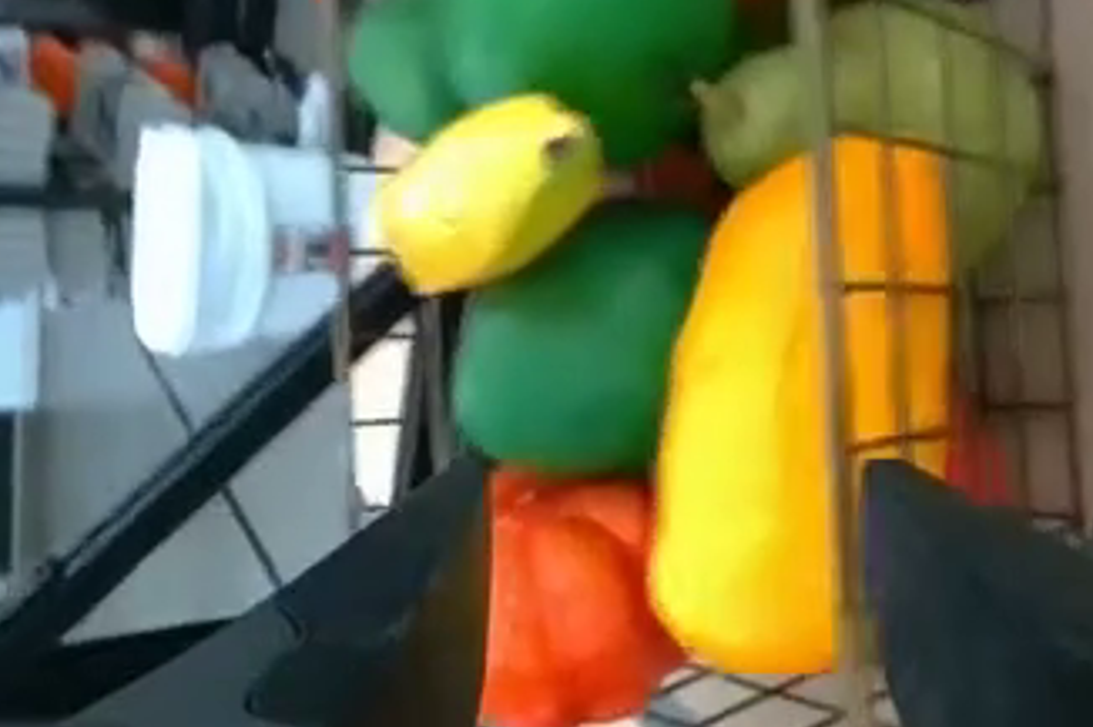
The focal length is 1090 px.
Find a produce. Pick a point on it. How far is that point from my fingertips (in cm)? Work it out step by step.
Where the fingertips would meet: pixel (672, 503), depth ≈ 10.9 cm
Produce: pixel (568, 333), depth ≈ 25.5 cm
Ahead = object depth - fingertip depth = 25.5 - 10.9 = 14.6 cm
Right of the fingertips ≈ -1.0 cm
Down from the fingertips ≈ -1.5 cm
Total distance = √(ahead² + right² + down²) = √(14.6² + (-1.0)² + (-1.5)²) = 14.7 cm
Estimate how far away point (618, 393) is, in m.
0.25
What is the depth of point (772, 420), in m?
0.21
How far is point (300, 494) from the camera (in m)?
3.14
